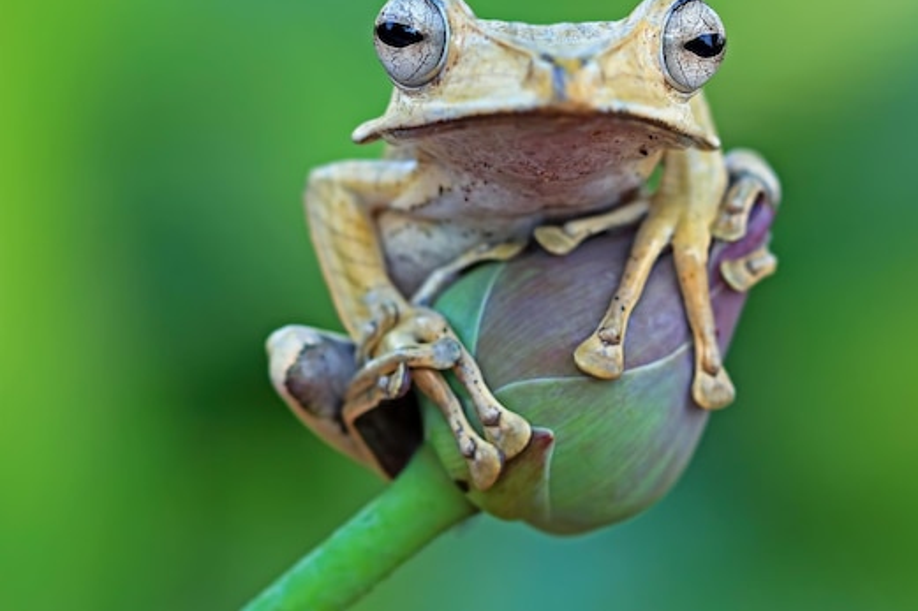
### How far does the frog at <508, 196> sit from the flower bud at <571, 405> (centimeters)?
2.4 centimeters.

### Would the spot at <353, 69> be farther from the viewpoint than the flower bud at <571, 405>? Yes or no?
Yes.

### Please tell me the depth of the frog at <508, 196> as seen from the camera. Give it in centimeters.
18.9 centimeters.

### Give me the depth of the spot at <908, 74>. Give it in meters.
0.231 meters.

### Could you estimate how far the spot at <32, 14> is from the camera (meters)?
0.232 meters.

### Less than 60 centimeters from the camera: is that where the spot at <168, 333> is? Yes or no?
Yes.

